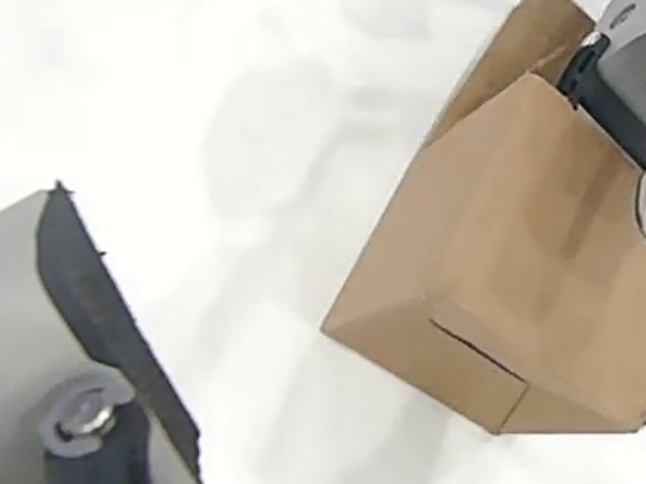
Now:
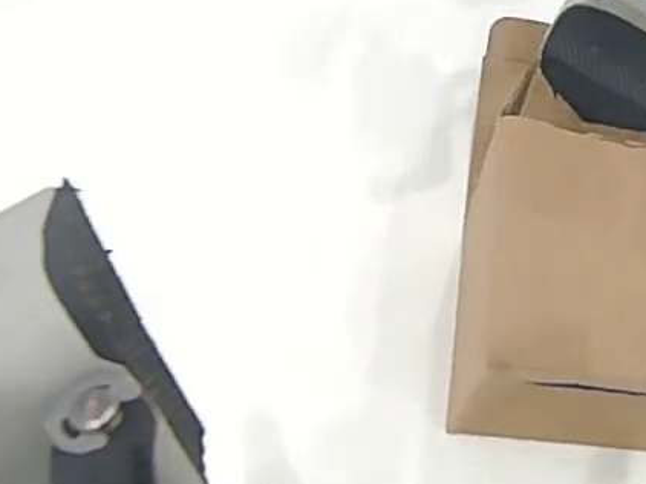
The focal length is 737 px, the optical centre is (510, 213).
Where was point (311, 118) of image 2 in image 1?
[250, 36]
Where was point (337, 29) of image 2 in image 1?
out of view
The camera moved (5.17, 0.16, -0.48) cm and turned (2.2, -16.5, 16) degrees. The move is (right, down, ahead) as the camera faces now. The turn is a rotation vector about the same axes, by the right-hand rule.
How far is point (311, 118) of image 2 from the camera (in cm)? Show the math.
Same point in image 1: (250, 36)
Lens distortion: small
Corrected for the turn = (250, 36) rotated by (-2.2, 16.5, -16) degrees = (439, 120)
Disparity in x = 439 - 311 = 128 px
Pixels from centre = 439 - 510 = -71 px
Depth = (focal length * move right - pixels from centre * move ahead) / disparity = (737 * 5.17 - (-71) * (-0.48)) / 128 = (3810.29 - 34.08) / 128 = 3776.21 / 128 = 29.5 cm
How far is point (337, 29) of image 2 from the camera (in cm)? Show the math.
Same point in image 1: out of view, so can't triangulate
Depth by eye ~ 32.4 cm
